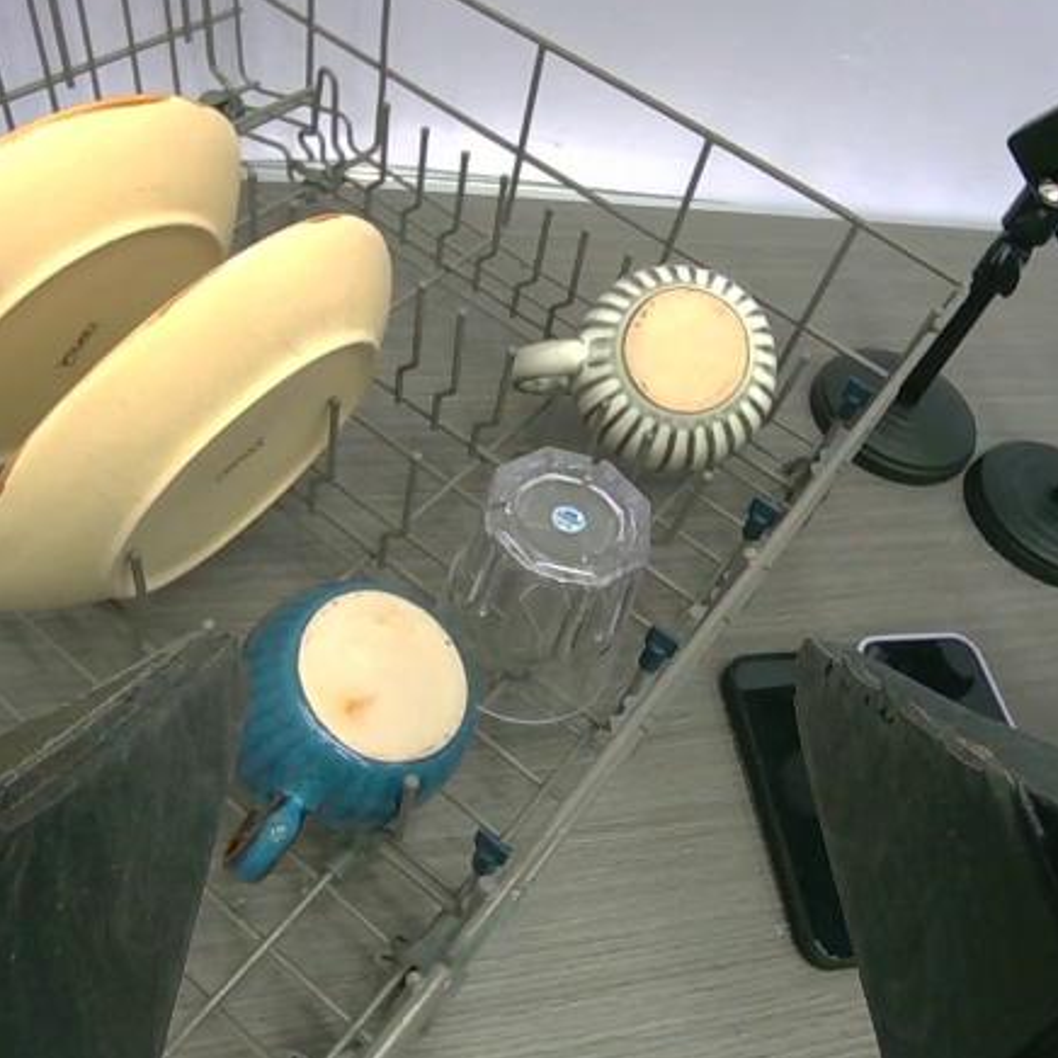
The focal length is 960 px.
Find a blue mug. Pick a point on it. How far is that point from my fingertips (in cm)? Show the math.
Where the fingertips would meet: pixel (519, 653), depth ≈ 14.9 cm
Blue mug: pixel (357, 675), depth ≈ 31.0 cm
Forward = object depth − fingertip depth = 31.0 − 14.9 = 16.1 cm
Right of the fingertips ≈ -5.6 cm
Down from the fingertips ≈ 2.7 cm
Distance = √(forward² + right² + down²) = √(16.1² + (-5.6)² + 2.7²) = 17.3 cm
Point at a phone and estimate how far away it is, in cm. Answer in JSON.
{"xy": [945, 663], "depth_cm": 50.2}
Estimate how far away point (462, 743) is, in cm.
32.6
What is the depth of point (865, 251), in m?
0.74
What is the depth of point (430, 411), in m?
0.54
